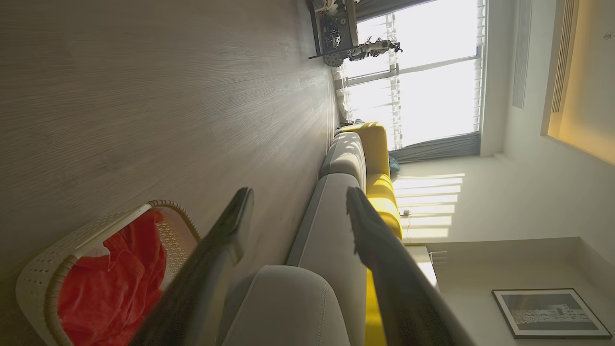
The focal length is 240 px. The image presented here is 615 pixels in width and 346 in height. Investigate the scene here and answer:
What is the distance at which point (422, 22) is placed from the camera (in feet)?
10.90

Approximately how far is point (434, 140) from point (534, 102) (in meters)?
1.31

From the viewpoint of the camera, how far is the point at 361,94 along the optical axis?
3.87m

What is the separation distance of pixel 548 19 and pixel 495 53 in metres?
0.70

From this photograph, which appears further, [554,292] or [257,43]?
[554,292]

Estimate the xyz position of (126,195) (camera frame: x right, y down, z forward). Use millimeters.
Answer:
(-380, 63, 488)

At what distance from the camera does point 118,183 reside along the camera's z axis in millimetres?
476

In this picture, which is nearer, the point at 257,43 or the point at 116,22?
the point at 116,22

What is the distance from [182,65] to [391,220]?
6.787 feet

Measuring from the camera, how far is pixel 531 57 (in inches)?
113.73

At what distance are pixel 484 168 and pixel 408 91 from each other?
160.3 centimetres

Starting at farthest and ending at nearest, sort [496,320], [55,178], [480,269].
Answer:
1. [480,269]
2. [496,320]
3. [55,178]

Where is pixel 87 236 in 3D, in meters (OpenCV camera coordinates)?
(-0.298, 0.097, 0.310)

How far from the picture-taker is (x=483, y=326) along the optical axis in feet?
5.83

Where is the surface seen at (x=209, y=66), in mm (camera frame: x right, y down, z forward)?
(-335, -346, 813)

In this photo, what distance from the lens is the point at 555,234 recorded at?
208.8 cm

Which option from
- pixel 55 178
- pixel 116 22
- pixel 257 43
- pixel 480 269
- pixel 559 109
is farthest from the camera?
pixel 559 109

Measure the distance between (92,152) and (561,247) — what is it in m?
3.36

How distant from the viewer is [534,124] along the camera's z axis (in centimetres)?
299.4

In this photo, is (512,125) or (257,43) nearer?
(257,43)

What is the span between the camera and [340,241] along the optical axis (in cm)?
119.1

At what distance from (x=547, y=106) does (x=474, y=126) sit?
38.37 inches

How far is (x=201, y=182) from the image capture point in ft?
2.33
